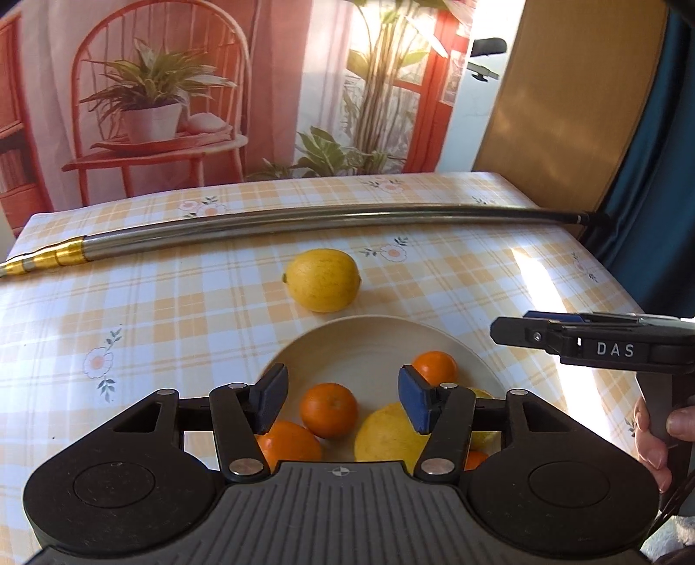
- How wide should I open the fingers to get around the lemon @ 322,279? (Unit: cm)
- About 5.9 centimetres
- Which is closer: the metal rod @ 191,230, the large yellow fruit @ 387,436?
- The large yellow fruit
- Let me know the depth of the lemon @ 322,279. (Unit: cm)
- About 25.7 centimetres
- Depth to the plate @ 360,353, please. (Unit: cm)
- About 25.5 centimetres
